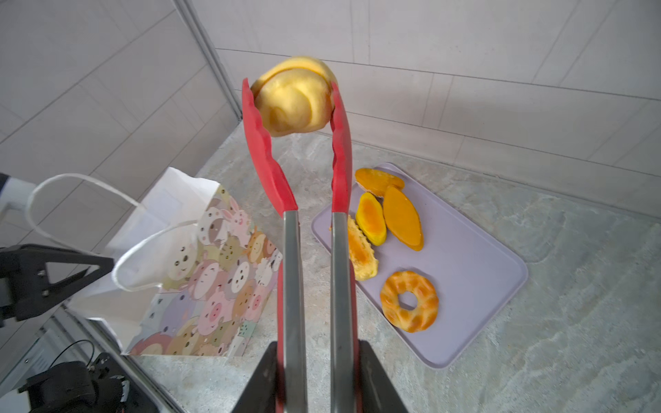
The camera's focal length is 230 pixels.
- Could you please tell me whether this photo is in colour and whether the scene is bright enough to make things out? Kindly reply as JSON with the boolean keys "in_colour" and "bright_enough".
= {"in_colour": true, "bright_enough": true}
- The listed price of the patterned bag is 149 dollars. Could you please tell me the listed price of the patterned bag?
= 149 dollars
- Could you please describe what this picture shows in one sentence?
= A gripper is holding up a yellow, rounded item, with a purple tray of yellow and orange food-like items and an open bag printed with cartoon animals on the grey surface below.
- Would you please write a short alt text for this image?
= A red-edged gripper holds a yellow item above a grey surface, near a purple tray and an open patterned bag.
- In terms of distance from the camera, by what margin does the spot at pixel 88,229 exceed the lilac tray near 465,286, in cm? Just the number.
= 16
